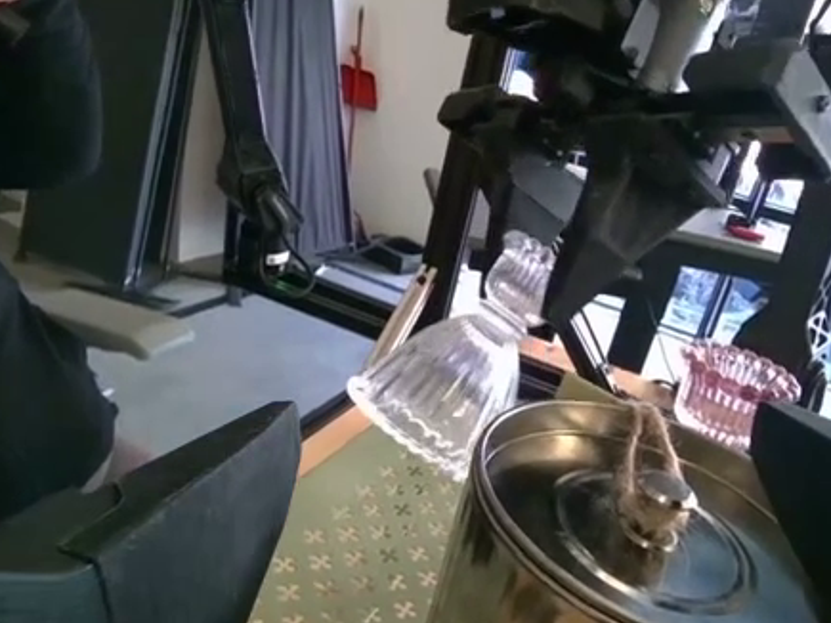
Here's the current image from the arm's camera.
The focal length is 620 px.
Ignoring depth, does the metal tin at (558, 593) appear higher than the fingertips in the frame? No.
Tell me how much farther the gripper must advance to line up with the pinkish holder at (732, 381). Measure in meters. 0.097 m forward.
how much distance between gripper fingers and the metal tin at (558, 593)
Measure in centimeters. I estimate 2.8 cm.
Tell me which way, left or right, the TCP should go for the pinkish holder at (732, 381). My answer: right.
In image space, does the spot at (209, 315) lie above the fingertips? Yes.
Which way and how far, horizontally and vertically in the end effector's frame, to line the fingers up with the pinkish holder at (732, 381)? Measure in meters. It's 0.076 m right and 0.040 m down.
